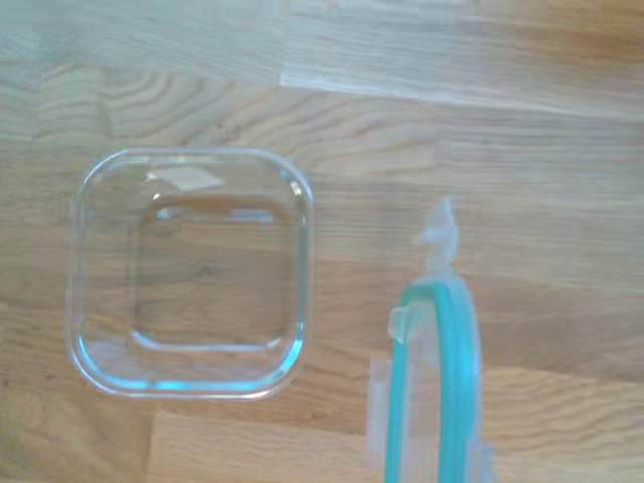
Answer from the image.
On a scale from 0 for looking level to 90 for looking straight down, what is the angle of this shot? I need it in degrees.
85 degrees
